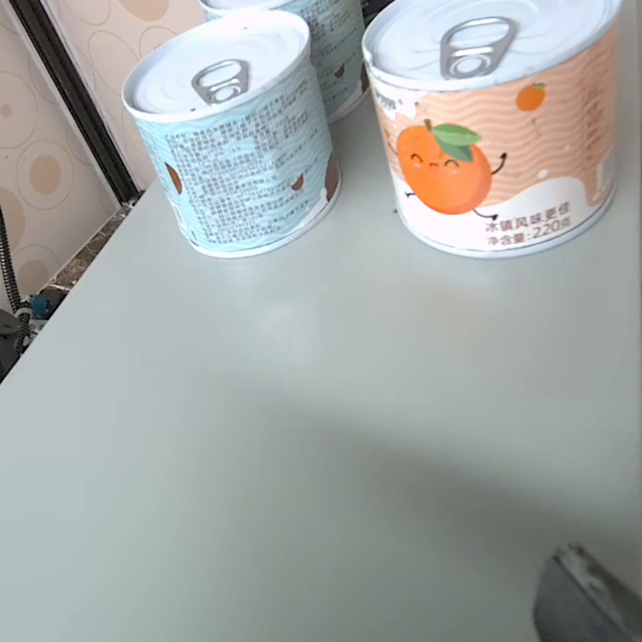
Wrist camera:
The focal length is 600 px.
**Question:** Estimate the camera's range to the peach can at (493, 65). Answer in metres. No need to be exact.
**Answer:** about 0.16 m

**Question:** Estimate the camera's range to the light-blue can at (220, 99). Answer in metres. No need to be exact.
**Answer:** about 0.21 m

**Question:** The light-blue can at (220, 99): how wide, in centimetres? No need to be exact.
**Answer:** about 7 cm

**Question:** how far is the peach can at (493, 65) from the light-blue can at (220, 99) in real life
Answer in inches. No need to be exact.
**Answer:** about 3 in

